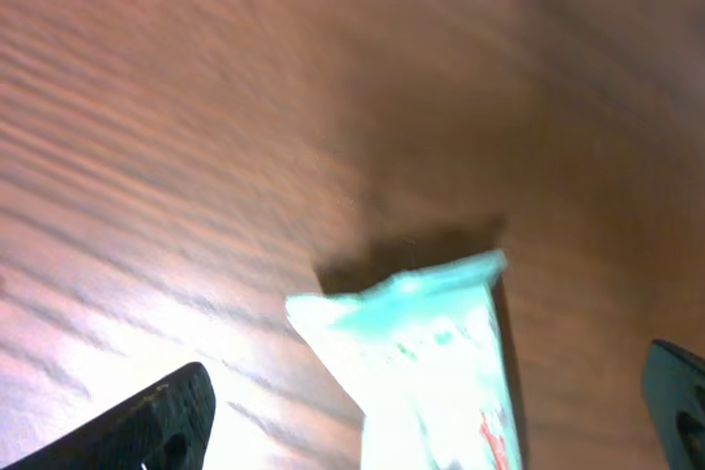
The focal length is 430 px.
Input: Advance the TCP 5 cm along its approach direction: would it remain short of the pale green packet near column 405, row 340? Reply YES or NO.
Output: YES.
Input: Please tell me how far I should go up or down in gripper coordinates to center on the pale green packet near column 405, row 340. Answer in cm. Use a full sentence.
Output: In the end effector's frame, the vertical correction needed to align with the pale green packet near column 405, row 340 is 3.9 cm down.
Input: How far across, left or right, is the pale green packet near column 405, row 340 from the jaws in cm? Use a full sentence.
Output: The left/right gap between the gripper fingers and the pale green packet near column 405, row 340 measures 0.4 cm to the left.
